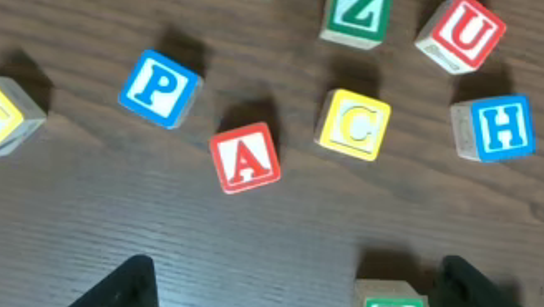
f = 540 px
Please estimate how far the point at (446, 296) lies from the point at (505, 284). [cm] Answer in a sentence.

Measured in 3D, the distance from the point at (446, 296) to the point at (505, 284) is 25.5 centimetres.

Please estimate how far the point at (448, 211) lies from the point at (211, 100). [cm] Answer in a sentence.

Measured in 3D, the distance from the point at (448, 211) to the point at (211, 100) is 14.6 centimetres.

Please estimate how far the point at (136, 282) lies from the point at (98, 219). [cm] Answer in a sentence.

Measured in 3D, the distance from the point at (136, 282) to the point at (98, 219) is 22.3 centimetres.

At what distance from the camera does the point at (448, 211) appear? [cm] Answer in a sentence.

Measured from the camera, the point at (448, 211) is 30.4 centimetres away.

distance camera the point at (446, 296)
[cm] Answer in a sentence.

Along the camera's viewing axis, the point at (446, 296) is 8.2 centimetres out.

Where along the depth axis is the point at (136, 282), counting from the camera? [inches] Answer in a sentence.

Seen from the camera, the point at (136, 282) lies at a depth of 3.5 inches.

